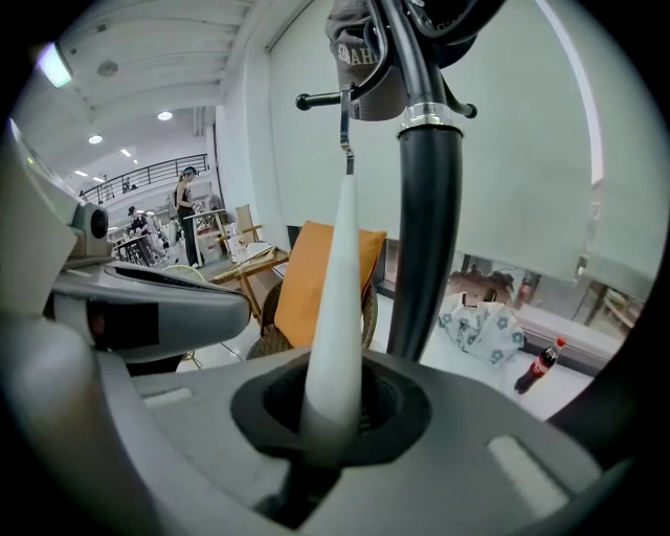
Question: I want to know how far point (393, 345) is from the camera. Round it. Tell me briefly.
Answer: Approximately 18 cm.

Question: distance from camera to the coat stand located at (429, 210)? Round it. Answer in a sentence.
Answer: The coat stand located at (429, 210) sits about 10 cm away.

Question: Depth estimate for point (268, 135), please. Round it. Answer in a sentence.
Answer: Point (268, 135) sits about 106 cm away.

Question: closer one? point (392, 274) / point (469, 162)
Tell me briefly.
Answer: Going with point (469, 162).

Question: Estimate the real-world distance between point (469, 162) and the coat stand located at (429, 210). Round it. Tell me briefly.
Answer: Around 49 cm.

